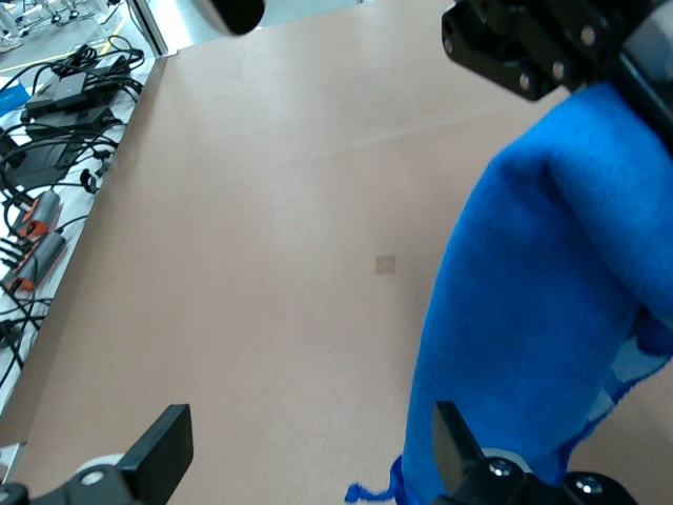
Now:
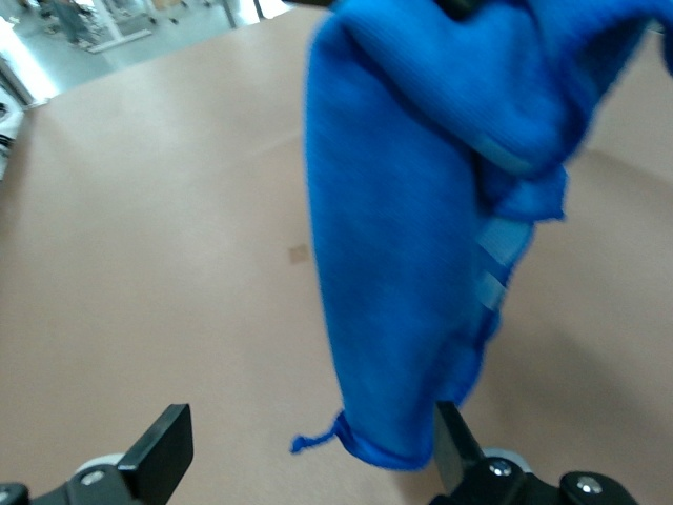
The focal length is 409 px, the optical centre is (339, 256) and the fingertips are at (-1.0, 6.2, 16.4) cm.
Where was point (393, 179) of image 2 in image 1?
[539, 309]
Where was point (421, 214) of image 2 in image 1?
[558, 350]
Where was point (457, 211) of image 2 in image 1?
[603, 360]
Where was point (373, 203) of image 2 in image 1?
[507, 326]
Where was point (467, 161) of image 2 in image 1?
[632, 313]
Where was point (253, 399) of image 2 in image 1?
[314, 404]
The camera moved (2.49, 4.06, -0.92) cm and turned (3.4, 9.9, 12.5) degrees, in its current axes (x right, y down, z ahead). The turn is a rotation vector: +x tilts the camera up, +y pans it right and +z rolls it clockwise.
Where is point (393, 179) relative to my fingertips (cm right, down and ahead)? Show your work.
In image 1: (539, 309)
Lens distortion: small
With the camera's turn undone = (539, 309) rotated by (-3.4, -9.9, -12.5) degrees = (468, 295)
Shift in y = 295 - 179 = 116 px
Pixels from centre = 295 - 256 = 39 px
Depth = (focal length · move down - pixels from centre · move ahead) / shift = (409 · 4.06 - 39 · (-0.92)) / 116 = (1660.54 - (-35.88)) / 116 = 1696.42 / 116 = 14.6 cm
Right of the camera = (x - centre x) · depth / focal length = (393 - 339) · 14.6 / 409 = 1.9 cm
Down from the camera = (y - centre y) · depth / focal length = (179 - 256) · 14.6 / 409 = -2.7 cm
Offset = (right, down, depth) - fingertips = (1.9, -2.7, 14.6) - (-1.0, 6.2, 16.4) = (2.9, -8.9, -1.8) cm
Is that point where the fingertips would close? no
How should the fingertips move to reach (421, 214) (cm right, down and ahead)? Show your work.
In image 1: (558, 350)
Lens distortion: small
With the camera's turn undone = (558, 350) rotated by (-3.4, -9.9, -12.5) degrees = (493, 328)
Shift in y = 328 - 214 = 114 px
Pixels from centre = 328 - 256 = 72 px
Depth = (focal length · move down - pixels from centre · move ahead) / shift = (409 · 4.06 - 72 · (-0.92)) / 114 = (1660.54 - (-66.24)) / 114 = 1726.78 / 114 = 15.1 cm
Right of the camera = (x - centre x) · depth / focal length = (421 - 339) · 15.1 / 409 = 3.0 cm
Down from the camera = (y - centre y) · depth / focal length = (214 - 256) · 15.1 / 409 = -1.6 cm
Offset = (right, down, depth) - fingertips = (3.0, -1.6, 15.1) - (-1.0, 6.2, 16.4) = (4.0, -7.8, -1.3) cm
Is that point where the fingertips would close? no
